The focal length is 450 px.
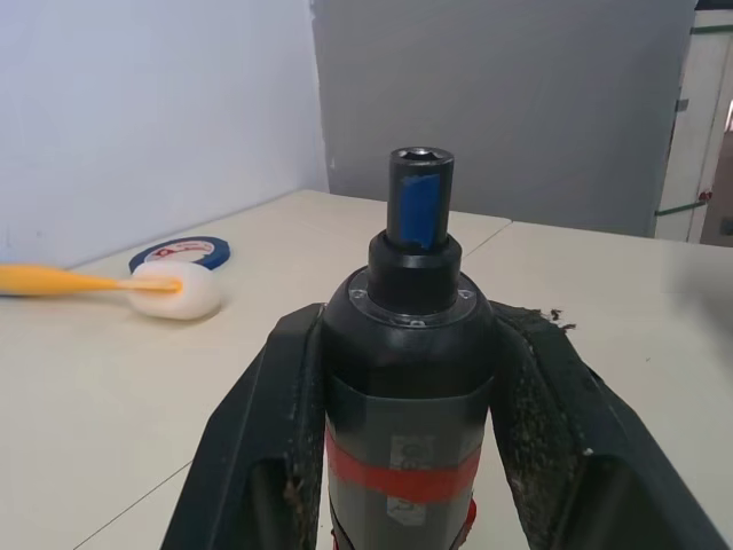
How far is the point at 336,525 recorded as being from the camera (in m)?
0.097

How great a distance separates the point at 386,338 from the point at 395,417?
0.045 ft

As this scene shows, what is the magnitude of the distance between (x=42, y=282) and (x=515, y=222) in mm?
528

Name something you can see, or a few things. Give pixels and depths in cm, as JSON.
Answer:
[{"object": "screwdriver", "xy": [408, 377], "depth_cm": 7.3}]

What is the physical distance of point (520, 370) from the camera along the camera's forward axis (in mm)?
73

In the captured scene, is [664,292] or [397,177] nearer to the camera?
[397,177]

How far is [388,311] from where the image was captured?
7.7 cm

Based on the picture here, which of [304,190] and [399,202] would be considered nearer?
[399,202]

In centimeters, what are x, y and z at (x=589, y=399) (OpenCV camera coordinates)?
(3.2, 1.7, 6.4)

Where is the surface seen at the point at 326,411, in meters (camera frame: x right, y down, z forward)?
(-0.008, 0.025, 0.085)

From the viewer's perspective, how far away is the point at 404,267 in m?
0.074

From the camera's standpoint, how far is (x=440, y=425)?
0.077 metres

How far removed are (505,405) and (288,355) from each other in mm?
39

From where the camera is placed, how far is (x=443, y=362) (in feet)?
0.239

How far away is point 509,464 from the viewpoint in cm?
8.0

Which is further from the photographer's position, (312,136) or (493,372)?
(312,136)

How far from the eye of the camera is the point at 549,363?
6.9cm

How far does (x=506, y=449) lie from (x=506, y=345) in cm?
1.9
